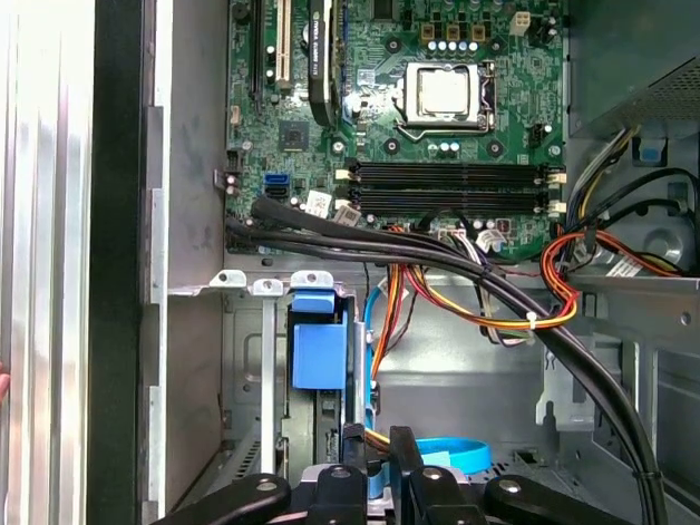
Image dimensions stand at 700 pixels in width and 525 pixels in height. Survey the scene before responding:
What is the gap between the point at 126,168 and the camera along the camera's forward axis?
16.3cm

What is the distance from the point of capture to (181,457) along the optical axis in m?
0.233

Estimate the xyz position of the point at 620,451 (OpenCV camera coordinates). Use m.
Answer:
(0.158, 0.111, 0.252)

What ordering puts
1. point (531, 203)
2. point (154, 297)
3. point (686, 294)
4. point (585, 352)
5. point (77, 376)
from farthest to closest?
point (77, 376)
point (531, 203)
point (585, 352)
point (686, 294)
point (154, 297)

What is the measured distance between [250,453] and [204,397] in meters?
0.050

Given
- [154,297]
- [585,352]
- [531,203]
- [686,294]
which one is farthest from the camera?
[531,203]

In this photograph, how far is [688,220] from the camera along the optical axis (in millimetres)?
325

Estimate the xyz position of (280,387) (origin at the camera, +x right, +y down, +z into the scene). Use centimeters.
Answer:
(-2.9, 5.3, 18.6)

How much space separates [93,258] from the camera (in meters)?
0.162

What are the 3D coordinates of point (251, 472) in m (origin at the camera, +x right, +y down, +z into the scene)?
(-0.059, 0.126, 0.262)

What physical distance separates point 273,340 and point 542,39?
29.4cm

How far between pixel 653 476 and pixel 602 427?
8.7cm

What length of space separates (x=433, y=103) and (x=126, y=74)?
212 millimetres

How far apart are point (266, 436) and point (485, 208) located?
21.4cm

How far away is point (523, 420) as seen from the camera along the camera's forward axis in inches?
12.96

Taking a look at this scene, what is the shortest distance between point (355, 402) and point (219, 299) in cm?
16.9

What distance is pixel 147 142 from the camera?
0.168 m

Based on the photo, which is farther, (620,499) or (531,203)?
(531,203)

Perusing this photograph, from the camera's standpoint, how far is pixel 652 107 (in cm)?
26.7

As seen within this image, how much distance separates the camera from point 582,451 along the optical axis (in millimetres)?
287

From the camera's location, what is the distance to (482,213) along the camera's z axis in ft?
1.028

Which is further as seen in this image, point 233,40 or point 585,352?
point 233,40

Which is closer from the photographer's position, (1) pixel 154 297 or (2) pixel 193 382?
(1) pixel 154 297
